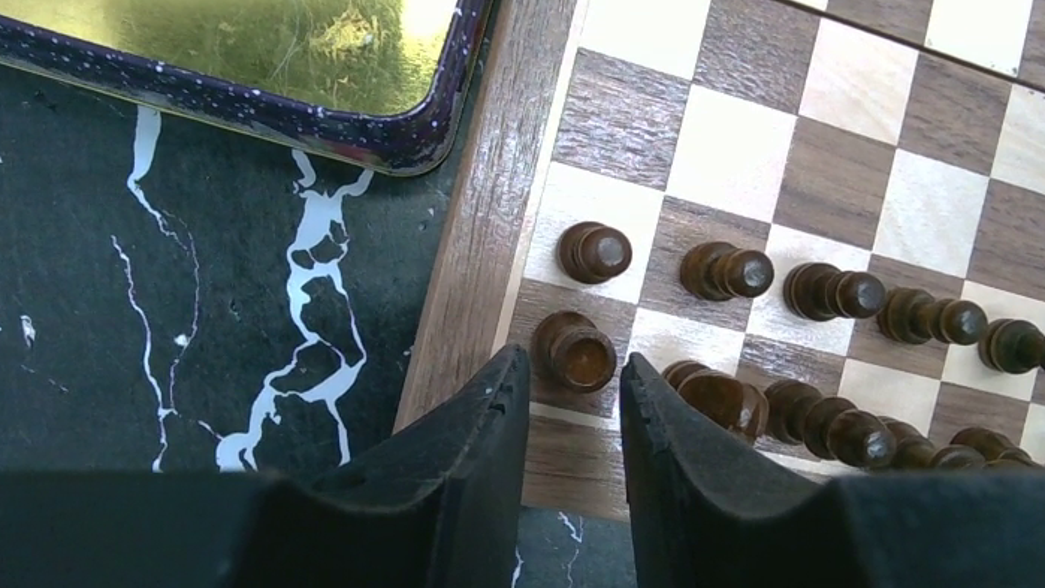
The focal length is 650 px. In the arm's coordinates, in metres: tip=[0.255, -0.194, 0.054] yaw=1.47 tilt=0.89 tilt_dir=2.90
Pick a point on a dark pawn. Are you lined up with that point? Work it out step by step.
Dark pawn: at (727, 273)
Where the gripper would land, going straight down: (571, 364)
Gap right in the image ≈ 0.034 m
Gap up in the image ≈ 0.021 m
Image right, in the arm's axes = (cos(yaw), sin(yaw)) = (cos(1.47), sin(1.47)) = (0.101, 0.995)
Image up, in the arm's axes = (-sin(yaw), cos(yaw)) = (-0.995, 0.101)
Move = gap right × image right + gap up × image up = 0.034 × (0.101, 0.995) + 0.021 × (-0.995, 0.101) = (-0.017, 0.036) m
New position = tip + move = (0.255, -0.194) + (-0.017, 0.036) = (0.238, -0.158) m
Distance to move = √((-0.017)² + 0.036²) = 0.040 m
Lined up (within 0.02 m)? 0.040 ≥ 0.02, so no
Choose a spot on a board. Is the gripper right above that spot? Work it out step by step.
Board: at (785, 135)
Where the gripper would land, going straight down: (571, 364)
Gap right in the image ≈ 0.059 m
Gap up in the image ≈ 0.058 m
Image right, in the arm's axes = (cos(yaw), sin(yaw)) = (cos(1.47), sin(1.47)) = (0.101, 0.995)
Image up, in the arm's axes = (-sin(yaw), cos(yaw)) = (-0.995, 0.101)
Move = gap right × image right + gap up × image up = 0.059 × (0.101, 0.995) + 0.058 × (-0.995, 0.101) = (-0.052, 0.065) m
New position = tip + move = (0.255, -0.194) + (-0.052, 0.065) = (0.203, -0.129) m
Distance to move = √((-0.052)² + 0.065²) = 0.083 m
Lined up (within 0.02 m)? 0.083 ≥ 0.02, so no
